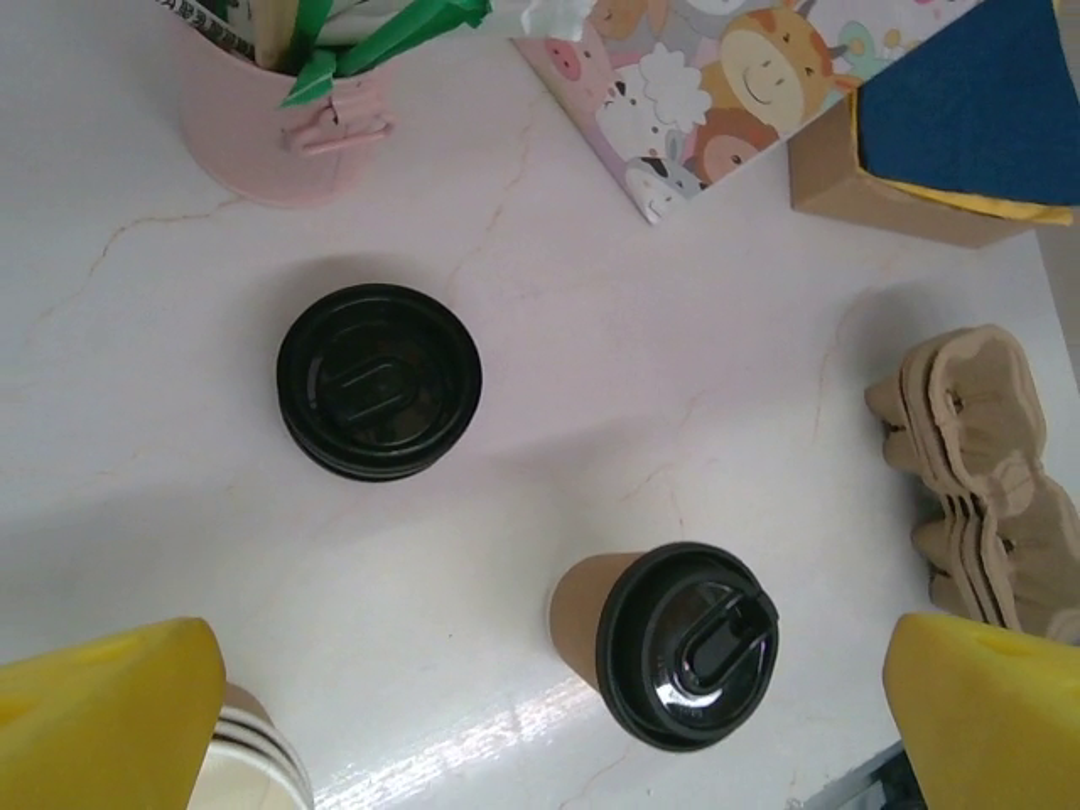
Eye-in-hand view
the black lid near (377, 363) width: 8.9 cm
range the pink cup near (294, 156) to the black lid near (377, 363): 9.5 cm
